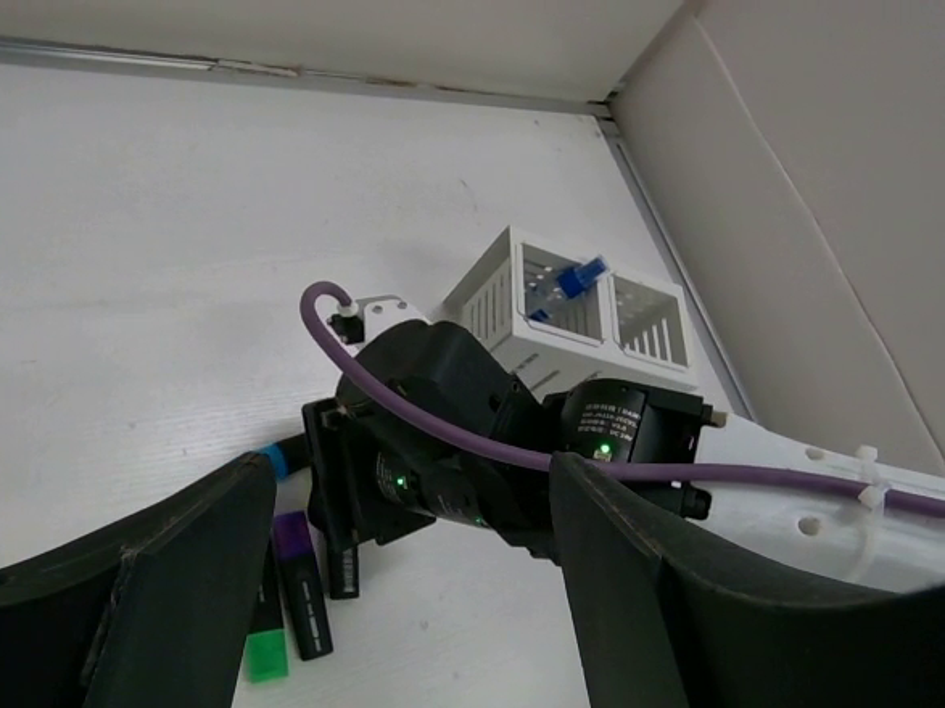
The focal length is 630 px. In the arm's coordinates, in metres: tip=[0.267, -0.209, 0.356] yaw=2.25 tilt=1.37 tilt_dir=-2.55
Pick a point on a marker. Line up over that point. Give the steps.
Marker: pixel (295, 554)
Going straight down, the gripper lands at: (215, 623)
Gap right in the picture: about 0.047 m
Gap up in the picture: about 0.048 m
Picture right, in the arm's axes = (cos(yaw), sin(yaw)) = (cos(2.25), sin(2.25)) = (-0.628, 0.778)
Picture up, in the arm's axes = (-sin(yaw), cos(yaw)) = (-0.778, -0.628)
Move = gap right * picture right + gap up * picture up = 0.047 * (-0.628, 0.778) + 0.048 * (-0.778, -0.628) = (-0.067, 0.006) m
Goal = tip + move = (0.267, -0.209) + (-0.067, 0.006) = (0.200, -0.203) m
Length of the move = sqrt((-0.067)^2 + 0.006^2) = 0.067 m
Lined up to begin with (within 0.02 m)? 0.067 >= 0.02, so no
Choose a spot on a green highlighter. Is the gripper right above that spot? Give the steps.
Green highlighter: pixel (266, 639)
Going straight down, the gripper lands at: (215, 623)
Gap right in the picture: about 0.032 m
Gap up in the picture: about -0.010 m
Picture right, in the arm's axes = (cos(yaw), sin(yaw)) = (cos(2.25), sin(2.25)) = (-0.628, 0.778)
Picture up, in the arm's axes = (-sin(yaw), cos(yaw)) = (-0.778, -0.628)
Move = gap right * picture right + gap up * picture up = 0.032 * (-0.628, 0.778) + (-0.010) * (-0.778, -0.628) = (-0.012, 0.031) m
Goal = tip + move = (0.267, -0.209) + (-0.012, 0.031) = (0.255, -0.178) m
Length of the move = sqrt((-0.012)^2 + 0.031^2) = 0.033 m
Lined up (within 0.02 m)? 0.033 >= 0.02, so no
